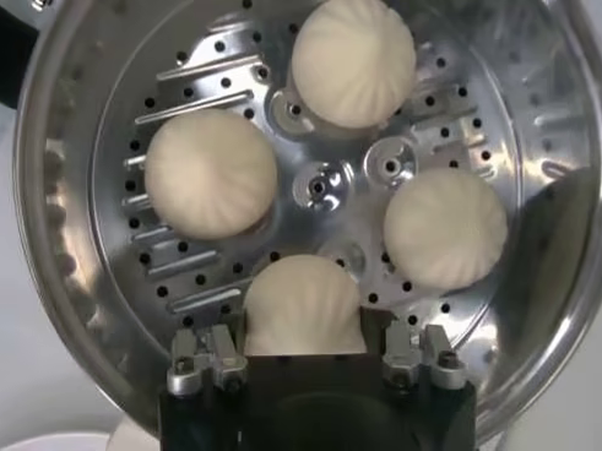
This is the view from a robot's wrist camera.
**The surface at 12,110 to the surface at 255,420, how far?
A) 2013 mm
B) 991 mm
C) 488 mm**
B)

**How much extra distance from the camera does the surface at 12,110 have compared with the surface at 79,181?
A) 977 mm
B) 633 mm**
B)

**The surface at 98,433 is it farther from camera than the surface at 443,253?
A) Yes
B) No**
A)

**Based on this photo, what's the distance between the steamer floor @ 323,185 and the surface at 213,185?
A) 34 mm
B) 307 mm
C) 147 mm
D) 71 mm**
D)

